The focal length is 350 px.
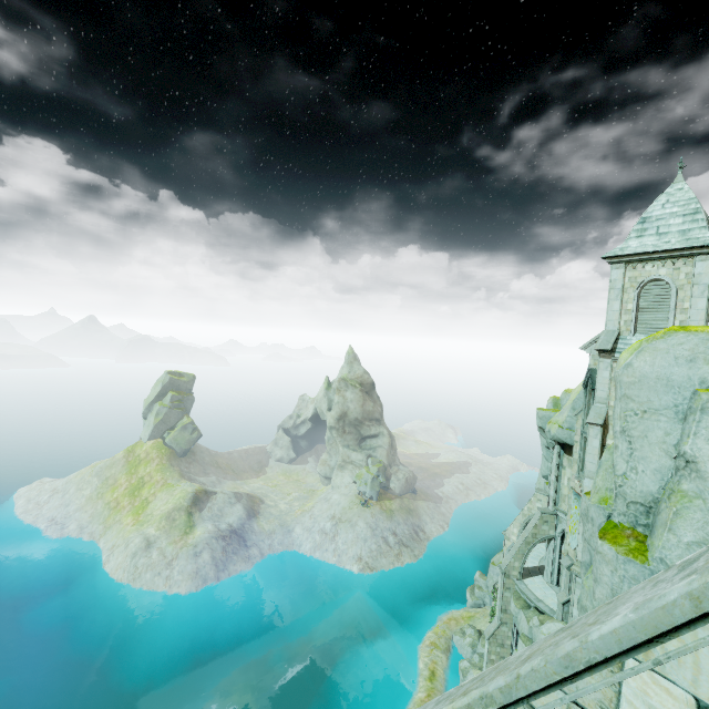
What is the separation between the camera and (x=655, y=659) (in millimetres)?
2725

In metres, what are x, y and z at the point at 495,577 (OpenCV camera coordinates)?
(18.69, 29.54, 46.91)

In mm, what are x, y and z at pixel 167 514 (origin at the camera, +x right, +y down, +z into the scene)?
(-29998, 25725, 56969)

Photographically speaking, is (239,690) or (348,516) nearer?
(239,690)

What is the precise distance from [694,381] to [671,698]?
5680 millimetres

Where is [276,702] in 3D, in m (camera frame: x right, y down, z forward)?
(-8.86, 39.53, 40.22)

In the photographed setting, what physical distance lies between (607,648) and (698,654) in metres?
0.60

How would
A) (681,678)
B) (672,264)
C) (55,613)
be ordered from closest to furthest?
(681,678)
(672,264)
(55,613)

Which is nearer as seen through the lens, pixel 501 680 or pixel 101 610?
pixel 501 680

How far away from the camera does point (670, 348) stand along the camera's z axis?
6.73 m

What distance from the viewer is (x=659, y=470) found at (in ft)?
21.9

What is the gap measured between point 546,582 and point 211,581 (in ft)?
143

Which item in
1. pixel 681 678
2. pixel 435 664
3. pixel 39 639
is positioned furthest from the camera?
pixel 39 639

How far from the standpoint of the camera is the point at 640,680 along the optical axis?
280 cm

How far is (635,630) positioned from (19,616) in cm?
7337

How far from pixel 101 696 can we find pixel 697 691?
59.1 m

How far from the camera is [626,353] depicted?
7.55 m

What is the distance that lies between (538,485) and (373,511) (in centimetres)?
2933

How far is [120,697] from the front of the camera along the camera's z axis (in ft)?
127

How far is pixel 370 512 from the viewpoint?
62.5 metres

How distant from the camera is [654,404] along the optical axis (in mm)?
6887

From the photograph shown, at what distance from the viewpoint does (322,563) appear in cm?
5678

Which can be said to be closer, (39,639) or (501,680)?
(501,680)
